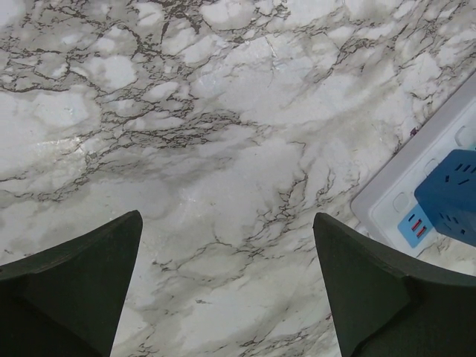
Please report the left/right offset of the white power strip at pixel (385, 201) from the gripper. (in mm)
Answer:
right by 132
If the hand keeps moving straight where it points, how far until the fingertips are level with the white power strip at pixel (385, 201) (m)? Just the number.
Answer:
0.066
